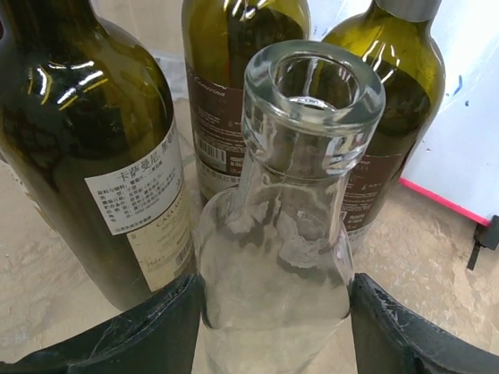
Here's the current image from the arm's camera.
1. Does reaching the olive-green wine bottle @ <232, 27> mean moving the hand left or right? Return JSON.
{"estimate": "left"}
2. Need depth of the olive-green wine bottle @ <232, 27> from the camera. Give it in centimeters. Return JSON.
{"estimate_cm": 19.9}
